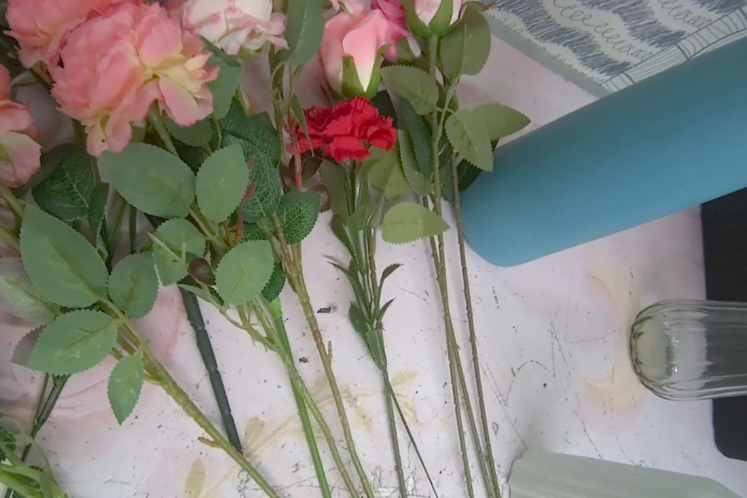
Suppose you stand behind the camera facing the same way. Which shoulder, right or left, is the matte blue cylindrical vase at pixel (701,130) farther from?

Left.

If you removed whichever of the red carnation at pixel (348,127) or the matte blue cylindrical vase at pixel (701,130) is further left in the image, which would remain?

The matte blue cylindrical vase.

